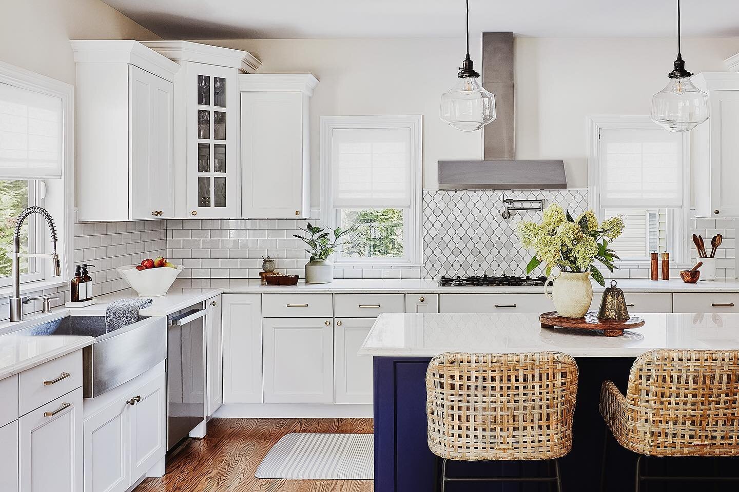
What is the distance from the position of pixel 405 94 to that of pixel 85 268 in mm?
2638

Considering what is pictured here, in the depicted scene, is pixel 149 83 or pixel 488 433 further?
pixel 149 83

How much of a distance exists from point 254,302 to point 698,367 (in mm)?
2896

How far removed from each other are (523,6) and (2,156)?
319 centimetres

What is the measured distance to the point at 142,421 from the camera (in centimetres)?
304

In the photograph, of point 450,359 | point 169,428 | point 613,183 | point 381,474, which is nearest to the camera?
point 450,359

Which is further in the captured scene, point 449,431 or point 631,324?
point 631,324

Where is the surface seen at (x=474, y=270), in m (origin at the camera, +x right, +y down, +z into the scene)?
(0.81, 0.19, 4.74)

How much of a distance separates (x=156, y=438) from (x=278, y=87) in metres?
2.51

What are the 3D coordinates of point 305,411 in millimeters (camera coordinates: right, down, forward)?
(-452, 1173, 4320)

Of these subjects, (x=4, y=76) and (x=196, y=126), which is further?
(x=196, y=126)

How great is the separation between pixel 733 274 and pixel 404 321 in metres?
3.25

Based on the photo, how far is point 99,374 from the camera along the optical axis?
8.47 feet

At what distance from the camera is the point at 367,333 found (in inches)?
165

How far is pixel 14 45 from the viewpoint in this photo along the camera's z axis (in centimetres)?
308

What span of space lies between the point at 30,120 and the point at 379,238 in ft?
8.45

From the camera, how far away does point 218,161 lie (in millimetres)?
4348

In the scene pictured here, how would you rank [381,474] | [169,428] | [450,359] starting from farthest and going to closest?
[169,428] > [381,474] > [450,359]

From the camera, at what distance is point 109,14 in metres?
4.04

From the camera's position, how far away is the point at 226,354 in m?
4.21

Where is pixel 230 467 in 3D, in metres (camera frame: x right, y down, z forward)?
(-0.79, 1.26, 3.46)

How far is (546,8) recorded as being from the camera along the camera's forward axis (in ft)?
13.3

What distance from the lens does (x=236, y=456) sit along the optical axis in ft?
11.9
